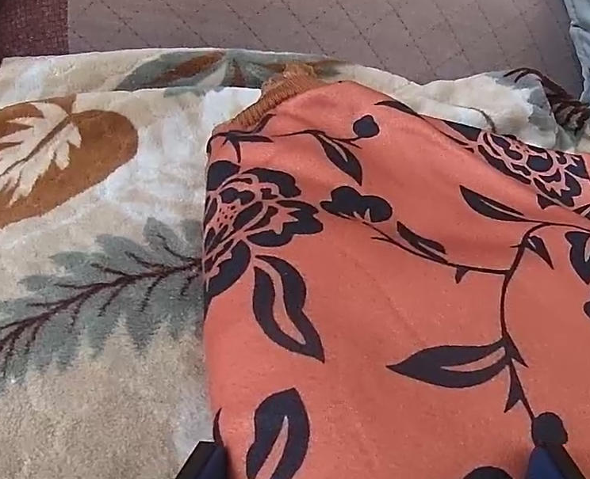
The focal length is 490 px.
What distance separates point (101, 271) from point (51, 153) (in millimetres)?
101

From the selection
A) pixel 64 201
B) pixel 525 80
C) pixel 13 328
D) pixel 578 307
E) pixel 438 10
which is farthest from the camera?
pixel 438 10

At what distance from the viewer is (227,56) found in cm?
31.3

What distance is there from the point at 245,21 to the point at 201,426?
12.54 inches

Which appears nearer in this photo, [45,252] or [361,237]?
[361,237]

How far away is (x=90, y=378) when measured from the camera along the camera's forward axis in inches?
6.23

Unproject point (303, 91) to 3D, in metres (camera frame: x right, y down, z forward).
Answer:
(0.002, -0.069, 0.218)

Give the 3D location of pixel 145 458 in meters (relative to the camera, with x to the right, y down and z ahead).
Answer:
(-0.050, 0.068, 0.140)

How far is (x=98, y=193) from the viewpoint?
0.231 meters

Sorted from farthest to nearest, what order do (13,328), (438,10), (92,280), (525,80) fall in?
1. (438,10)
2. (525,80)
3. (92,280)
4. (13,328)

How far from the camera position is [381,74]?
0.339 m

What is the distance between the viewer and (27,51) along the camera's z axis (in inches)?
13.49

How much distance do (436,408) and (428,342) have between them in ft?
0.066

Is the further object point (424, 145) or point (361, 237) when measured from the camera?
point (424, 145)

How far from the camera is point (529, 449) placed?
10.1 centimetres

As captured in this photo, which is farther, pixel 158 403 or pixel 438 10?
pixel 438 10

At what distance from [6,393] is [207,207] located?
4.05 inches

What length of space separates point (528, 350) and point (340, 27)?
328mm

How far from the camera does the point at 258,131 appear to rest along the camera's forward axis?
210mm

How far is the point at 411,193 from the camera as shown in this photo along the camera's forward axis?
190mm

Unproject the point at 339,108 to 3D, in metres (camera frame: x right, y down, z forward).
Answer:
(0.018, -0.060, 0.214)

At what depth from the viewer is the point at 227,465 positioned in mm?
108
